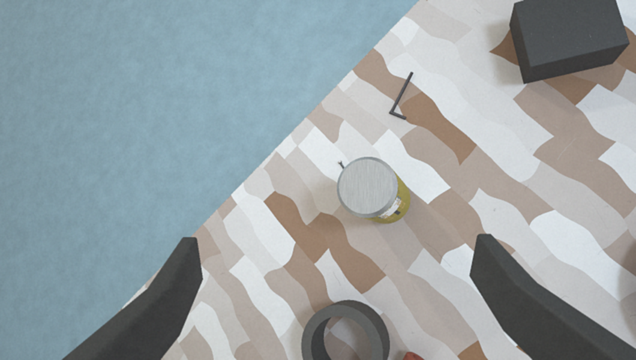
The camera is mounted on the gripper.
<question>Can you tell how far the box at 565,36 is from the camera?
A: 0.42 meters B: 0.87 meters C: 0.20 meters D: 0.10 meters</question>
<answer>A</answer>
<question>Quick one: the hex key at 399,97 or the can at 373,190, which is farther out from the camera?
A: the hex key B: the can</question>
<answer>A</answer>
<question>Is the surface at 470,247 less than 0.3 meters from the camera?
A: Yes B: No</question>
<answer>B</answer>
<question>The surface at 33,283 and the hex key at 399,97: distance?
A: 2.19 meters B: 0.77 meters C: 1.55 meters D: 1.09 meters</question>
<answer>A</answer>
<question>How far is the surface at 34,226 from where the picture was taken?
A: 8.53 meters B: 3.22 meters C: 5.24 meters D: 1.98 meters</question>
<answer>D</answer>
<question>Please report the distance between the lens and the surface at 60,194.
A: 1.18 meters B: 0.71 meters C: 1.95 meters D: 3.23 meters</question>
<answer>C</answer>
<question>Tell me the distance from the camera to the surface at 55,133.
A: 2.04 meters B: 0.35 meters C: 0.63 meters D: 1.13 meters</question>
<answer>A</answer>
